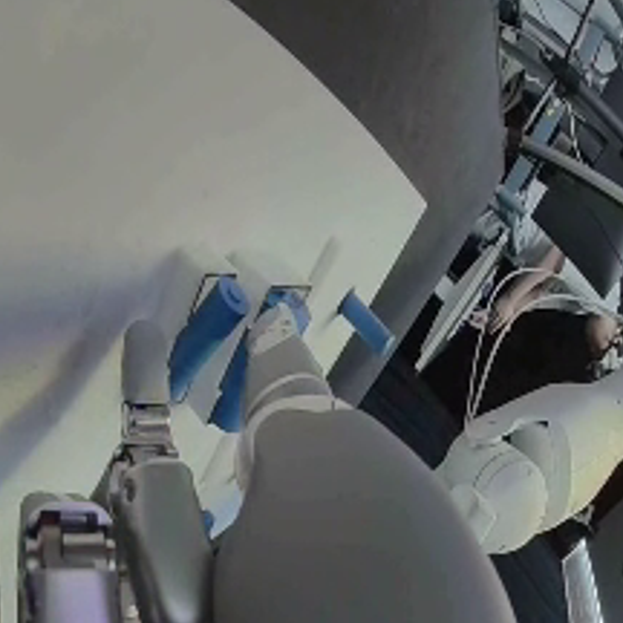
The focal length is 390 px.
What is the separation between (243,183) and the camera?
144mm

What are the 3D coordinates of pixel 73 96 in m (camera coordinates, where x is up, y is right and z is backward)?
(0.043, -0.051, -0.077)

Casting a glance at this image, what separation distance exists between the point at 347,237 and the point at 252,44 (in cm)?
14.1

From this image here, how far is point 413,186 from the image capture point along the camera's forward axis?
31.0 centimetres

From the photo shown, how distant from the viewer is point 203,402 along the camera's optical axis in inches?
6.83

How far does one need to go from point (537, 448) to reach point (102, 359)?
39.8 centimetres

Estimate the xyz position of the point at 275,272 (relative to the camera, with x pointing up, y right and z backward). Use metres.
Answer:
(0.013, -0.015, -0.168)

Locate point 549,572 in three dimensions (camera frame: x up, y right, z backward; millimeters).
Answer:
(-1232, 1687, -2172)

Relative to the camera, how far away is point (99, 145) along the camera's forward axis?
0.290 feet

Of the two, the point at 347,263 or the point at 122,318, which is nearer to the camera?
the point at 122,318

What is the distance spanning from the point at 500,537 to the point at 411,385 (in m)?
2.149

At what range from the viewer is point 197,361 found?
13.9cm

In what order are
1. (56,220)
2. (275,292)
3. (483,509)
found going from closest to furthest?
(56,220)
(275,292)
(483,509)

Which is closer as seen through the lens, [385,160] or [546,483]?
[385,160]

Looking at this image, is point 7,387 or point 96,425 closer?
point 7,387

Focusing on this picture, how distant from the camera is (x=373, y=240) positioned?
0.293 metres

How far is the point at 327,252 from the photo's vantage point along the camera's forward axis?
233 millimetres

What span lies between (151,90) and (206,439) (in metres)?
0.186

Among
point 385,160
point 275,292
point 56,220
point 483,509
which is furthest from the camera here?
point 483,509

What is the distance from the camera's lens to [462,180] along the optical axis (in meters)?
0.443

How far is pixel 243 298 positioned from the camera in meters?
0.134

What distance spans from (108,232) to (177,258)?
3.2cm

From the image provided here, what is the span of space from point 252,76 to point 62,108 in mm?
63
